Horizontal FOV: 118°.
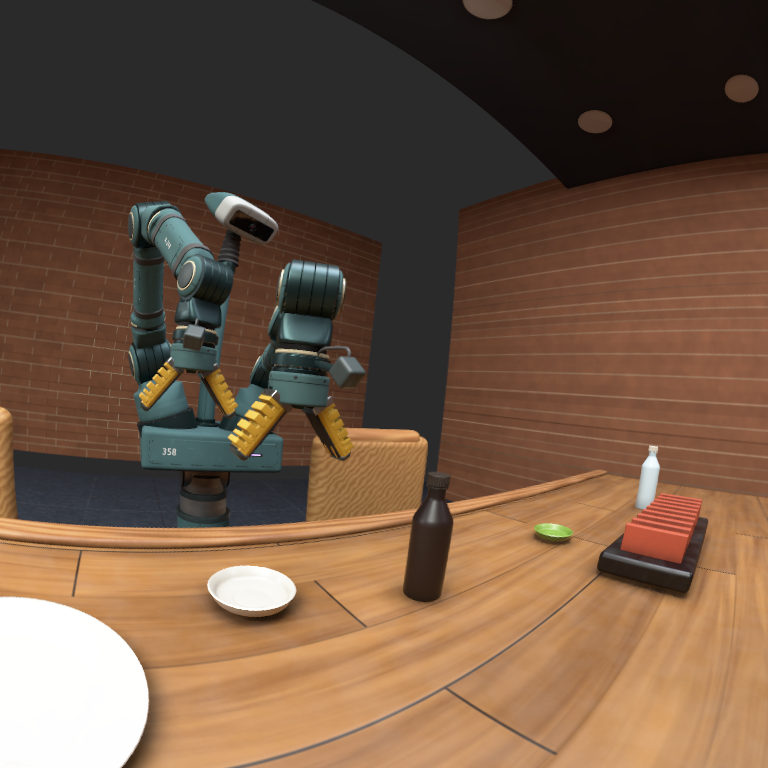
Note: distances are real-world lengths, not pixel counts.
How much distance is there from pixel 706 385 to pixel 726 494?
145.9 centimetres

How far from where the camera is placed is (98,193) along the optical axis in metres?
3.107

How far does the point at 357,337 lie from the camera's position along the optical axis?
17.984ft

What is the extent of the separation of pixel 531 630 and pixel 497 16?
2670 mm

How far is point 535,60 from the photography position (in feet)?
5.365

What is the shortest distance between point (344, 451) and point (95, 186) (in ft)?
16.171

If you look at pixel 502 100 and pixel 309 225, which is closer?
pixel 502 100

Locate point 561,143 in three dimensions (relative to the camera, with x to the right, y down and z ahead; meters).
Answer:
(1.491, -2.020, 2.436)

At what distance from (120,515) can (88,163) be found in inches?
160.28

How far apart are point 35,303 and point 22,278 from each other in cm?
36.1

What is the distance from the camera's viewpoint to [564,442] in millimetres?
3000

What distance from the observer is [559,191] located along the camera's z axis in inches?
124.60

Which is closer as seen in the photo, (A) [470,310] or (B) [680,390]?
(B) [680,390]

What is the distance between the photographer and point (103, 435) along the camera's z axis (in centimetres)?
339.1

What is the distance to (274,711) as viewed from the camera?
8.56 inches

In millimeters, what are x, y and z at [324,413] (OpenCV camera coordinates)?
(-68, 34, 424)

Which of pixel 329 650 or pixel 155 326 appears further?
pixel 155 326

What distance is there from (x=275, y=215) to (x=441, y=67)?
3.281 meters

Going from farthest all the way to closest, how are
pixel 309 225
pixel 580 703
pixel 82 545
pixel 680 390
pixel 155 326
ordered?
pixel 309 225 → pixel 680 390 → pixel 155 326 → pixel 82 545 → pixel 580 703

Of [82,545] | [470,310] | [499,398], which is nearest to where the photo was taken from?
[82,545]

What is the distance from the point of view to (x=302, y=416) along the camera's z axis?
16.353ft

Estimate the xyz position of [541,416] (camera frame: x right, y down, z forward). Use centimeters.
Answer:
(144.8, 29.9, 321.9)

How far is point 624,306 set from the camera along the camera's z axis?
2.642 meters
